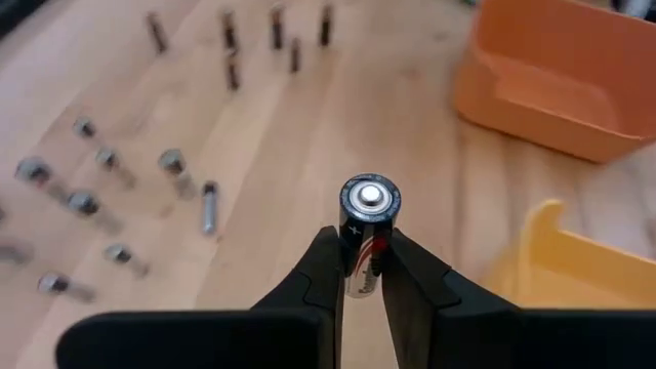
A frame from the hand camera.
### Does a 2.6 cm opening suffice to grasp the battery at (370,195) across its width? True or false?
True

### What's the camera depth reading for the yellow tray at (561,272)?
About 26.8 cm

